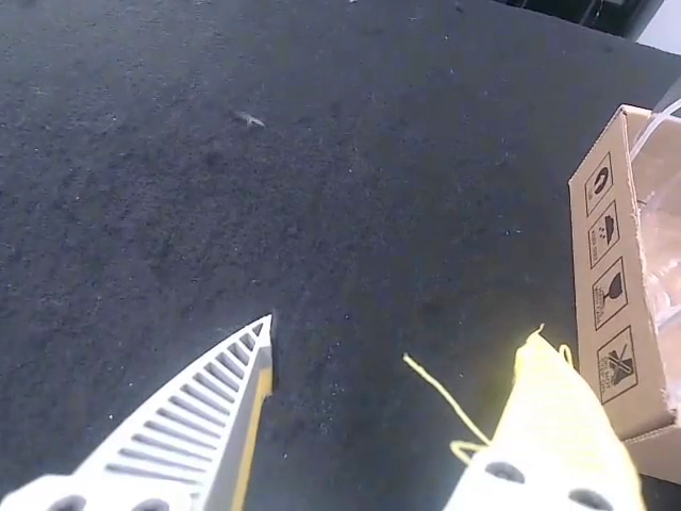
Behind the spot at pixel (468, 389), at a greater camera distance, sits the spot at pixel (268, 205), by 3.1cm.
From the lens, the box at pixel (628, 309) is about 16.4cm away.
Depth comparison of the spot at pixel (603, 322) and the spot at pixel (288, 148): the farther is the spot at pixel (288, 148).
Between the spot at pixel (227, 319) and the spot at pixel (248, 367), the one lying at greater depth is the spot at pixel (227, 319).
